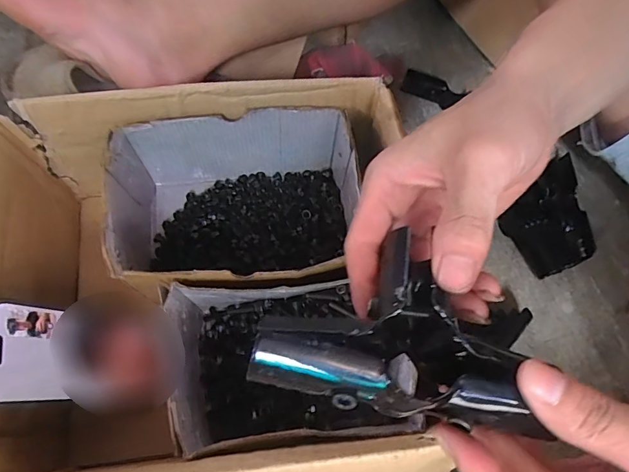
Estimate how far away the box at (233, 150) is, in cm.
39.9
